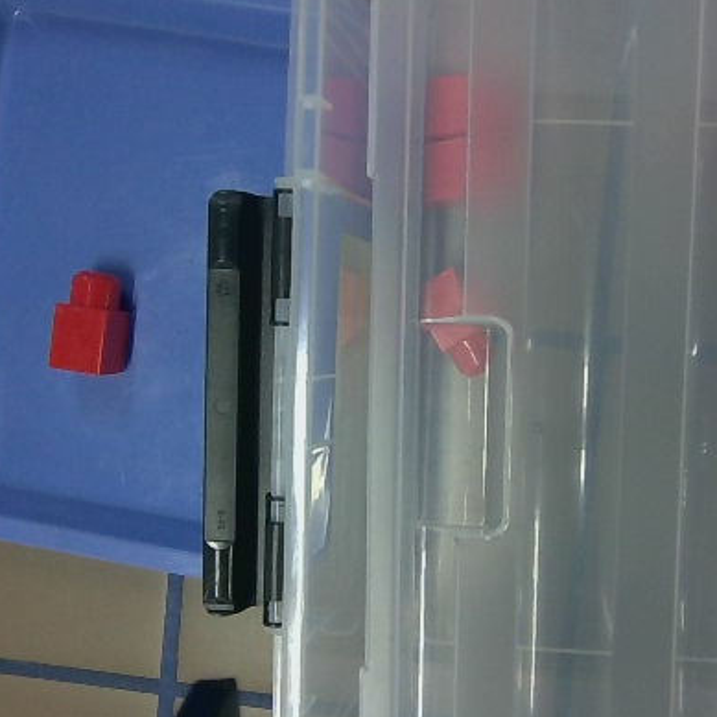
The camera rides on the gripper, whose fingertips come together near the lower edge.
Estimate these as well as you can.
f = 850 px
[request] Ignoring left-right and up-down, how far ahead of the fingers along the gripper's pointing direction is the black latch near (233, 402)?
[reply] roughly 19.4 cm
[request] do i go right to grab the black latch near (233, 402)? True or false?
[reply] false
